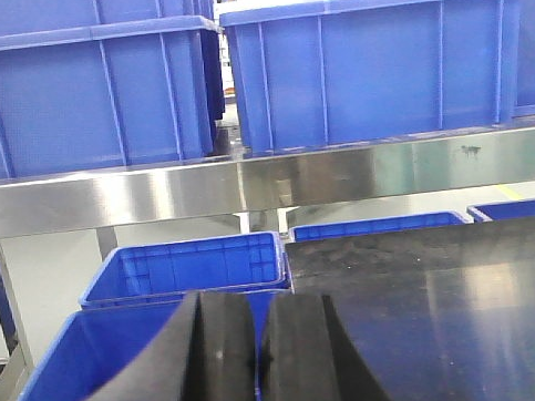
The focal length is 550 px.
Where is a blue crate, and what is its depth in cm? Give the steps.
Location: (369, 67)
Edge pixels: (235, 84), (516, 48)
Size in pixels = √((516 − 235)² + (84 − 48)²) = 283 px
Physical size ≈ 31.1 cm
Distance from the camera = focal length × physical size / size in pixels = 550 × 31.1 / 283 = 60.4 cm
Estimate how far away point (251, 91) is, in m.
0.622
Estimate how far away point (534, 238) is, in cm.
55.4
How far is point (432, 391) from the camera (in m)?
0.349
